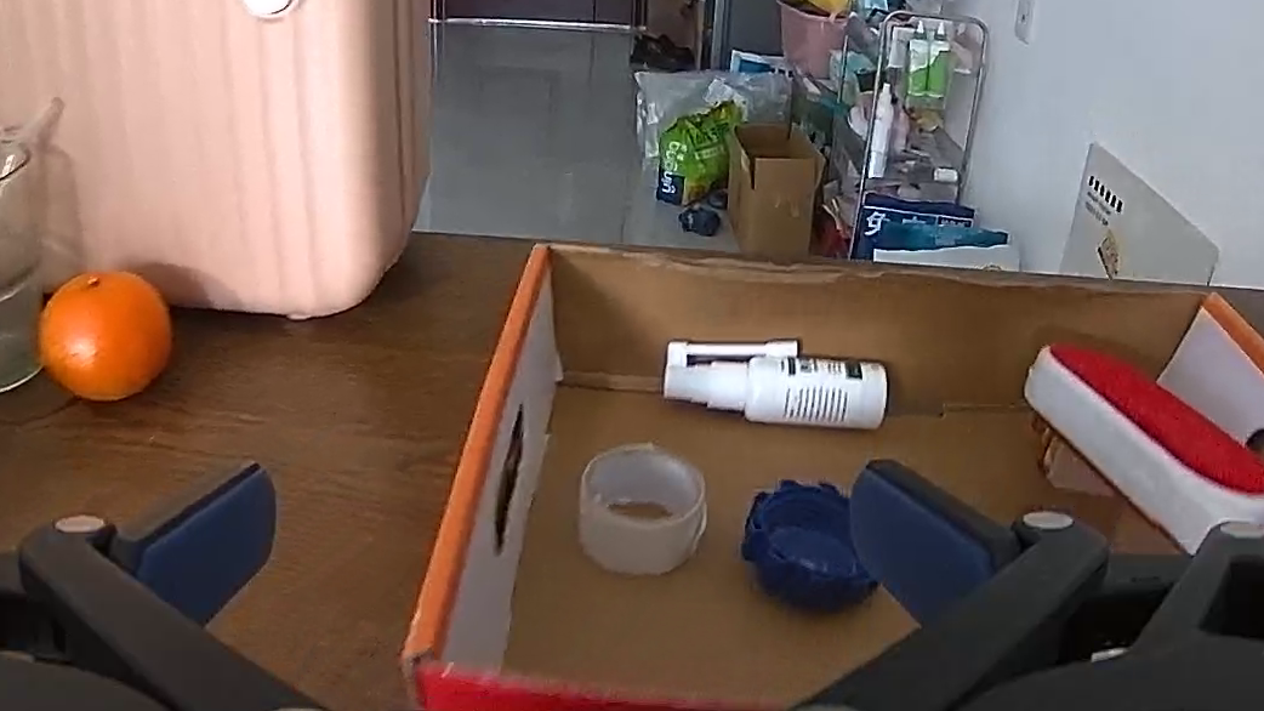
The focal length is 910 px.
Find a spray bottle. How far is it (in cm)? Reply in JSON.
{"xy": [778, 387], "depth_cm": 37.8}
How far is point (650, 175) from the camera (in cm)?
269.5
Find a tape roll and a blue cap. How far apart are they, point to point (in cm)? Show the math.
Tape roll: at (641, 512), depth ≈ 32.6 cm
Blue cap: at (808, 542), depth ≈ 29.8 cm
Offset in the image plane ≈ 5.7 cm
Depth offset = 32.6 − 29.8 = 2.8 cm
Total distance = √(offset in the image plane² + depth offset²) = √(5.7² + 2.8²) = 6.4 cm
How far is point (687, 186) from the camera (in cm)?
250.7
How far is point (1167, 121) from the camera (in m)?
1.12
